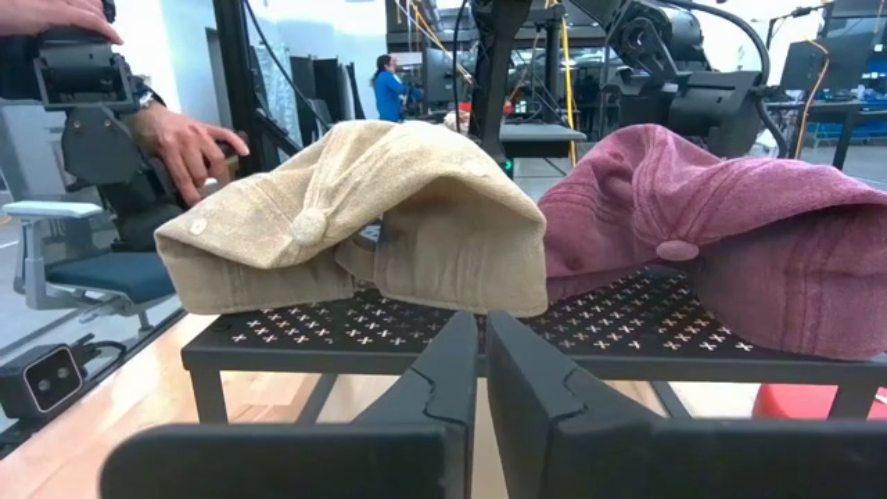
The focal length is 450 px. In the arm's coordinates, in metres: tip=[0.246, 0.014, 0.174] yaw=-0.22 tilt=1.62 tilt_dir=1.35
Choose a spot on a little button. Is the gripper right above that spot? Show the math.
Little button: pixel (675, 250)
Going straight down, the gripper lands: below the picture
Offset right in the picture ≈ 0.095 m
Offset up in the picture ≈ 0.094 m
Picture right, in the arm's axes = (cos(yaw), sin(yaw)) = (cos(-0.22), sin(-0.22)) = (0.976, -0.218)
Picture up, in the arm's axes = (-sin(yaw), cos(yaw)) = (0.218, 0.976)
Move = offset right × picture right + offset up × picture up = 0.095 × (0.976, -0.218) + 0.094 × (0.218, 0.976) = (0.113, 0.071) m
Goal = tip + move = (0.246, 0.014) + (0.113, 0.071) = (0.359, 0.085) m
Distance to move = √(0.113² + 0.071²) = 0.133 m
Lined up (within 0.02 m)? 0.133 ≥ 0.02, so no
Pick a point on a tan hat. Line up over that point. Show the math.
Tan hat: pixel (266, 248)
Going straight down, the gripper lands: below the picture
Offset right in the picture ≈ -0.094 m
Offset up in the picture ≈ 0.104 m
Picture right, in the arm's axes = (cos(yaw), sin(yaw)) = (cos(-0.22), sin(-0.22)) = (0.976, -0.218)
Picture up, in the arm's axes = (-sin(yaw), cos(yaw)) = (0.218, 0.976)
Move = offset right × picture right + offset up × picture up = -0.094 × (0.976, -0.218) + 0.104 × (0.218, 0.976) = (-0.069, 0.122) m
Goal = tip + move = (0.246, 0.014) + (-0.069, 0.122) = (0.177, 0.136) m
Distance to move = √((-0.069)² + 0.122²) = 0.140 m
Lined up before the move (within 0.02 m)? 0.140 ≥ 0.02, so no
